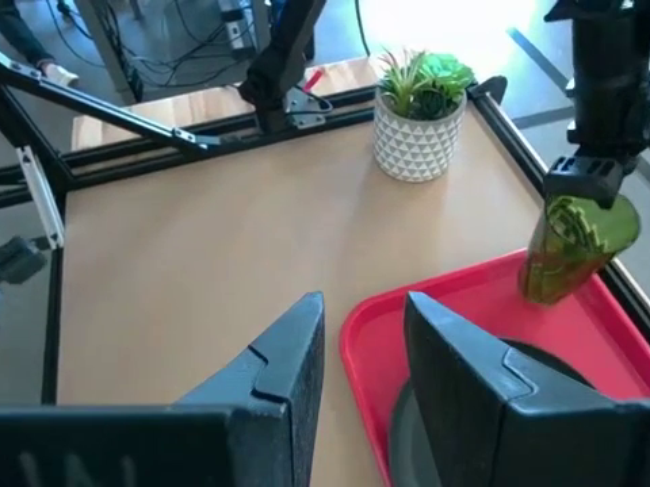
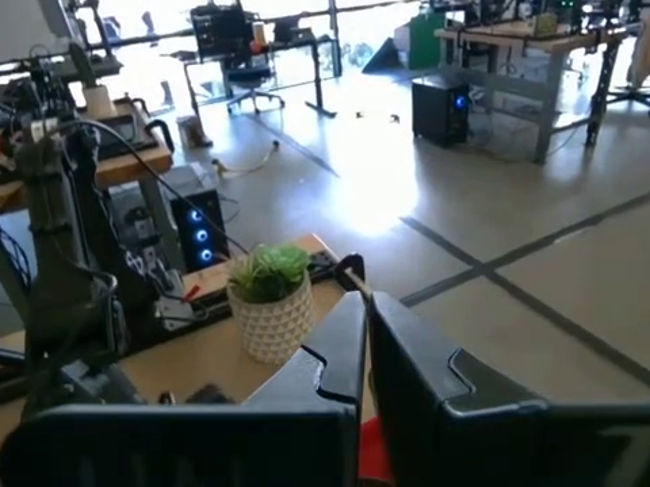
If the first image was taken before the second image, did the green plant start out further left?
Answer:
No
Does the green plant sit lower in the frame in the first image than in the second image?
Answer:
No
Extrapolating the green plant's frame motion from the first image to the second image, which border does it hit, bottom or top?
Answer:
Bottom
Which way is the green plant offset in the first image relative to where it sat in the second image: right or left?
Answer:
Right
